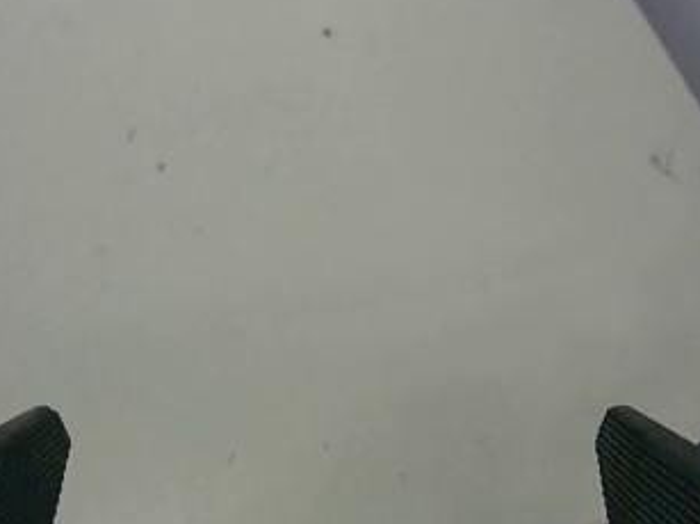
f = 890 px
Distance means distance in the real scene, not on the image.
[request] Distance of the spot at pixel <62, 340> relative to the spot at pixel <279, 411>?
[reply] Somewhere around 0.121 metres.
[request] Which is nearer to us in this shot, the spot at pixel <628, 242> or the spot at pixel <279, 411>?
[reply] The spot at pixel <279, 411> is nearer.
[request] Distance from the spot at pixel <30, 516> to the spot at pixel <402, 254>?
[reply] Estimated: 0.462 metres.
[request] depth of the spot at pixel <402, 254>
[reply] 0.587 metres or so.
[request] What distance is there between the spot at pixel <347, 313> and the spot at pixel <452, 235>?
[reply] Looks like 0.111 metres.
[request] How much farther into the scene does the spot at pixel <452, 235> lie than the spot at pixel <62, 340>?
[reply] 0.152 metres farther.
